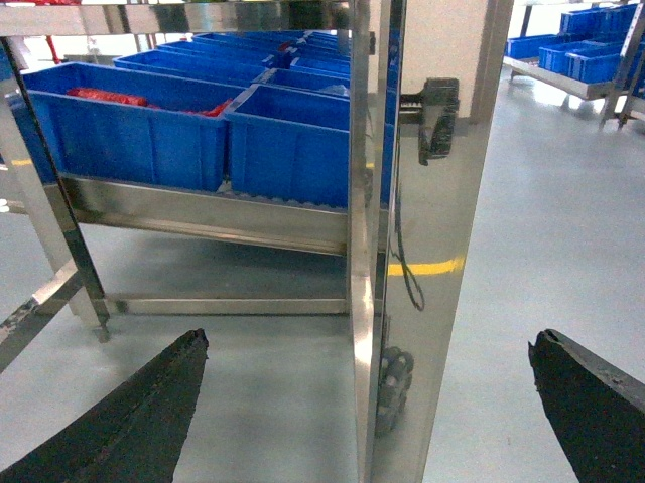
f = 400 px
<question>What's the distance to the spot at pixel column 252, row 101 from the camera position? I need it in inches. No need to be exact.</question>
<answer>38 in.</answer>
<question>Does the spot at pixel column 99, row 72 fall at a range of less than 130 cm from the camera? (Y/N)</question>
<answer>Y.</answer>
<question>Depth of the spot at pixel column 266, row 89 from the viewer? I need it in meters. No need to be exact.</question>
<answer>1.07 m.</answer>
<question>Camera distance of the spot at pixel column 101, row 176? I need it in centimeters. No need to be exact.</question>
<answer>86 cm.</answer>
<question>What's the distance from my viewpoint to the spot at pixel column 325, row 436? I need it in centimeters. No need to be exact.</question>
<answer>70 cm.</answer>
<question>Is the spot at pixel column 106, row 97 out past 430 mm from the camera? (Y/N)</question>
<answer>Y.</answer>
